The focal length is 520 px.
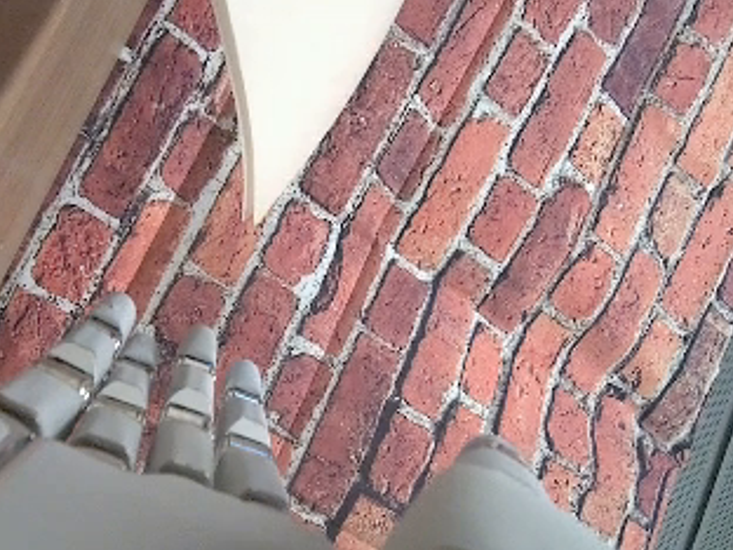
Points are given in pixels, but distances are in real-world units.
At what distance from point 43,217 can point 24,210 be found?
5.1 centimetres

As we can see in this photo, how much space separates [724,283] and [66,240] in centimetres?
82.1

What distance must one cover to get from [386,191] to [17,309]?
1.378ft

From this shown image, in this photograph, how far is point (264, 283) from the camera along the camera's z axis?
0.558 m

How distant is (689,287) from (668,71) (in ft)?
0.822

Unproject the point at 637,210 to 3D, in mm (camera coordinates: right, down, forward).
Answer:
(316, -65, 776)

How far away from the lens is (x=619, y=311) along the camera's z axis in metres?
0.758

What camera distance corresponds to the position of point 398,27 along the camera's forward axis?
0.655 meters

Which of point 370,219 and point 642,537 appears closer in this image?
point 370,219

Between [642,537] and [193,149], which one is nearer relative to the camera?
[193,149]

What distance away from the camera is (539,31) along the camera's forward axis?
2.396 ft

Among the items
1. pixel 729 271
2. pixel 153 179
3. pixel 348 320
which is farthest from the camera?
pixel 729 271

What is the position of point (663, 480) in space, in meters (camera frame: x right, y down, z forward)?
(0.363, 0.249, 0.765)

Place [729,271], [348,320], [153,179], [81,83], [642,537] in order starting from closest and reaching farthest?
1. [81,83]
2. [153,179]
3. [348,320]
4. [642,537]
5. [729,271]

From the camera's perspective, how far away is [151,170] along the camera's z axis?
20.66 inches

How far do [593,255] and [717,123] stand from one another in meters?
0.239

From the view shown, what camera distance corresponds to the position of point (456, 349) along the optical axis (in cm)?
66.0

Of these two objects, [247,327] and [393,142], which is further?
[393,142]

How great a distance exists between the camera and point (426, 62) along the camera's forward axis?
2.187ft

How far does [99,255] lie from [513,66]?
1.698 ft

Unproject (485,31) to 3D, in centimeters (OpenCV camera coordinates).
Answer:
(12.1, -25.2, 69.9)

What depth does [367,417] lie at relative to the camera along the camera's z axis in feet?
1.920

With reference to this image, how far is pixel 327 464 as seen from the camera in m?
0.556
